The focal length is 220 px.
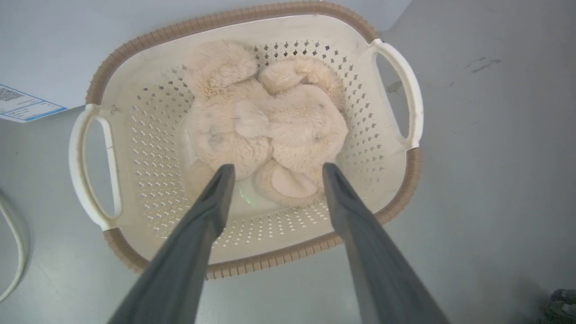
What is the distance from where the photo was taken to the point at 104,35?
0.710 feet

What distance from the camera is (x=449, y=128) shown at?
0.374 metres

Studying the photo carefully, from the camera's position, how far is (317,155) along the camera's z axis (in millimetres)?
277

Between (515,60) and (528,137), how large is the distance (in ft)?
0.500

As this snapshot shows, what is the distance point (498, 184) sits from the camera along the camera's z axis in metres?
0.358

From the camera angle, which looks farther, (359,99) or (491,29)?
(491,29)

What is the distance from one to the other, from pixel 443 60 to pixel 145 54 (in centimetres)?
47.3

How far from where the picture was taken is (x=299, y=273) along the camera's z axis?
0.331 m

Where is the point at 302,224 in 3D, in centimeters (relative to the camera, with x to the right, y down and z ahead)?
(1.9, 7.8, 25.0)

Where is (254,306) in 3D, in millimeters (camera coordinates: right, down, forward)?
(-47, 224, 323)

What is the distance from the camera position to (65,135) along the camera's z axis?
1.132 ft

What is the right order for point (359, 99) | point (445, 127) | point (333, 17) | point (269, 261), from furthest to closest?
point (445, 127) > point (359, 99) > point (333, 17) > point (269, 261)

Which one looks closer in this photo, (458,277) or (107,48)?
(107,48)

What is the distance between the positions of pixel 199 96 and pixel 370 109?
7.82 inches

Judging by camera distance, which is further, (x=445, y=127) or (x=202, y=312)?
(x=445, y=127)

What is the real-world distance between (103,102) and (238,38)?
0.506 ft

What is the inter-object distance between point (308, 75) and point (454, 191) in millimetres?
307

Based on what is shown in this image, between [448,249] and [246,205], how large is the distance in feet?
1.080

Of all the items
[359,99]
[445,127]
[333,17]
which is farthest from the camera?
[445,127]

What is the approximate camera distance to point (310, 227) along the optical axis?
0.754 ft

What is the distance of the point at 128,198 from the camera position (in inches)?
8.47

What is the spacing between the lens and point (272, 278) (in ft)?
1.084

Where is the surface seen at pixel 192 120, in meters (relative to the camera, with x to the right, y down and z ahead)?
(-0.111, -0.042, 0.259)
